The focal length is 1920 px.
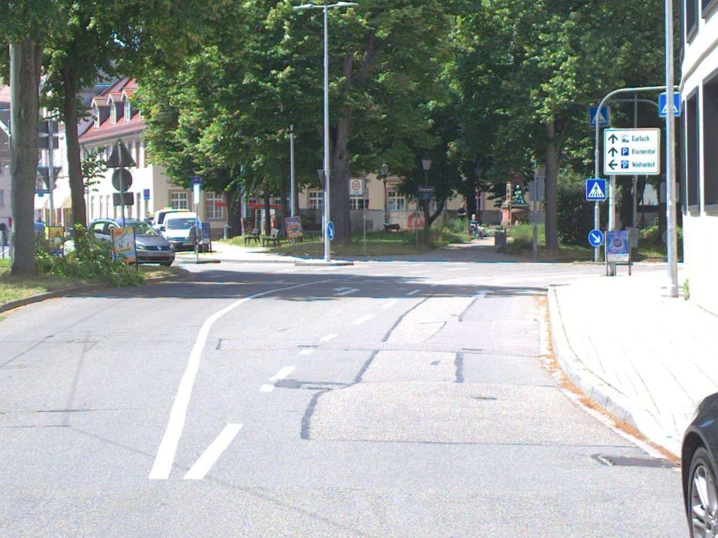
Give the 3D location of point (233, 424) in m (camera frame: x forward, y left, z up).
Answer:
(14.75, 0.96, -1.19)

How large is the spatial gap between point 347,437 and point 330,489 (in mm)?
2772

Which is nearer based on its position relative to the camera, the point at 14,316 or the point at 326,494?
the point at 326,494

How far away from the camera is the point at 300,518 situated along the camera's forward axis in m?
9.98

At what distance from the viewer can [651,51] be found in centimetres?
7506

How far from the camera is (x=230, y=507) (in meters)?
10.4

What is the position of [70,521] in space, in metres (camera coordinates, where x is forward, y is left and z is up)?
(9.88, 1.48, -1.29)

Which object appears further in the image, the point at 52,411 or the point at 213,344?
the point at 213,344

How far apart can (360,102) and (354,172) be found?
3264 millimetres

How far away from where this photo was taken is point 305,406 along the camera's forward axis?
16179mm

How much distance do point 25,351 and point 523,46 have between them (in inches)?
2116

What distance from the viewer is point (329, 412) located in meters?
15.7

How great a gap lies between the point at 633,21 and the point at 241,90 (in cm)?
1582

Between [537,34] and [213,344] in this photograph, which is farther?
[537,34]

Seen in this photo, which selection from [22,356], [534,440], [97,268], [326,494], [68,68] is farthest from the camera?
[68,68]

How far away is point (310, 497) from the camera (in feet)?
35.1

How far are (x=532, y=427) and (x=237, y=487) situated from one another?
4.12 m

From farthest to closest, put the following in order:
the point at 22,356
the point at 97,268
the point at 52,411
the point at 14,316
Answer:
the point at 97,268
the point at 14,316
the point at 22,356
the point at 52,411

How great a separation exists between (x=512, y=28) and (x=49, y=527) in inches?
2795

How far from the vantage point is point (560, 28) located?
75197mm

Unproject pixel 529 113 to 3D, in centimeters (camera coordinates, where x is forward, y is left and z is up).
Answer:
(7521, -669, 604)

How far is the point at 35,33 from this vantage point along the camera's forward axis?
39.6m

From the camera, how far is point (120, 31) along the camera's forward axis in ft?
165
